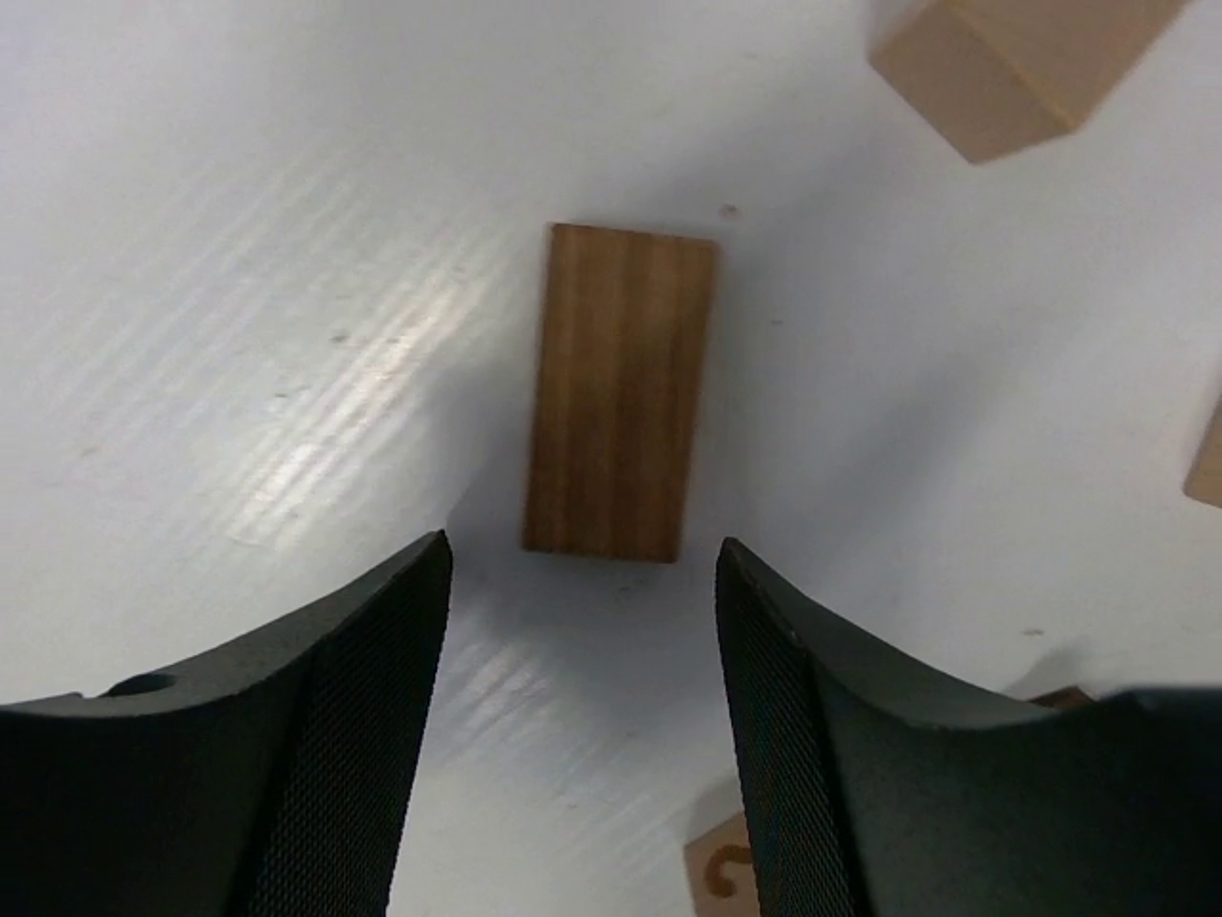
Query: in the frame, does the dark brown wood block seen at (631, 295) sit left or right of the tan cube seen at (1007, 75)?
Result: Left.
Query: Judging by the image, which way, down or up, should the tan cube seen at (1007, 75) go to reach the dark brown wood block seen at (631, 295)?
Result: Down.
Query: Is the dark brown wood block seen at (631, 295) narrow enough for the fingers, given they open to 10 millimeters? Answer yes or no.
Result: No.
